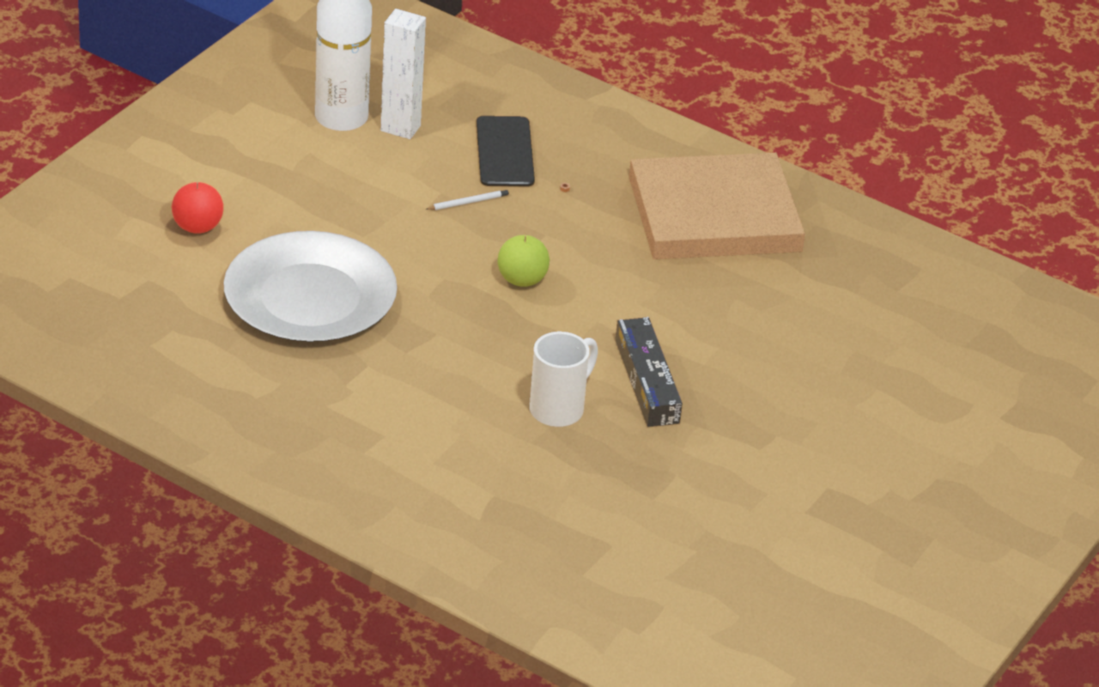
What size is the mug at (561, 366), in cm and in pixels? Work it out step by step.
True size ≈ 12.0 cm
Edge pixels: (547, 424), (570, 333)
Size in pixels = √((570 − 547)² + (424 − 333)²) = 94 px
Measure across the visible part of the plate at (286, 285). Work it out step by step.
True size ≈ 22.8 cm
Edge pixels: (224, 285), (396, 285)
Size in pixels = 396 − 224 = 172 px
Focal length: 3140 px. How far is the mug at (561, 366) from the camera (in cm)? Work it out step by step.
Depth = focal length × true size / size in pixels = 3140 × 12.0 / 94 = 400.9 cm
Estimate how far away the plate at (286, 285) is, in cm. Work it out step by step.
Depth = focal length × true size / size in pixels = 3140 × 22.8 / 172 = 416.2 cm
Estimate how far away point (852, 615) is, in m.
3.804
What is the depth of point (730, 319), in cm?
421.7
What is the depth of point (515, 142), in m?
4.474
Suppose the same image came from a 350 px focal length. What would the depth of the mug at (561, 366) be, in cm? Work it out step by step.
Depth = focal length × true size / size in pixels = 350 × 12.0 / 94 = 44.7 cm
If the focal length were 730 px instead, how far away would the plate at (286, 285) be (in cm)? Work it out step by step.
Depth = focal length × true size / size in pixels = 730 × 22.8 / 172 = 96.8 cm
